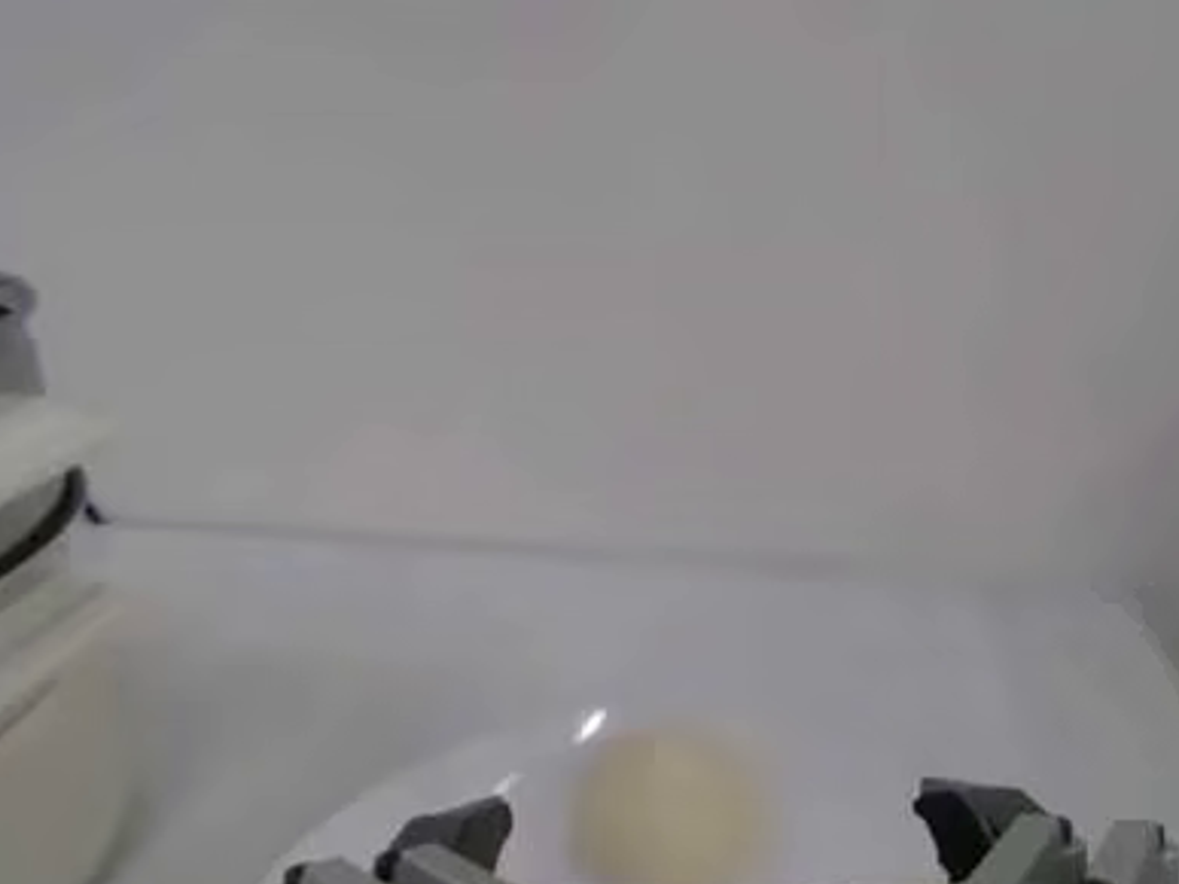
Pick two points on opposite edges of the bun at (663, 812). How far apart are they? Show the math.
Real size ≈ 8.2 cm
Edges: (571, 812), (766, 812)
Size in the image = 766 − 571 = 195 px
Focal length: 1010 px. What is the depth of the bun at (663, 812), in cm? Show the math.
Depth = focal length × real size ÷ size in the image = 1010 × 8.2 ÷ 195 = 42.5 cm
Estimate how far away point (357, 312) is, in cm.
62.7
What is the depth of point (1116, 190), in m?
0.534
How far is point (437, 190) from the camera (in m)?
0.586
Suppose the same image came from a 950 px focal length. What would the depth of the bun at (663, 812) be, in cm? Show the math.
Depth = focal length × real size ÷ size in the image = 950 × 8.2 ÷ 195 = 39.9 cm
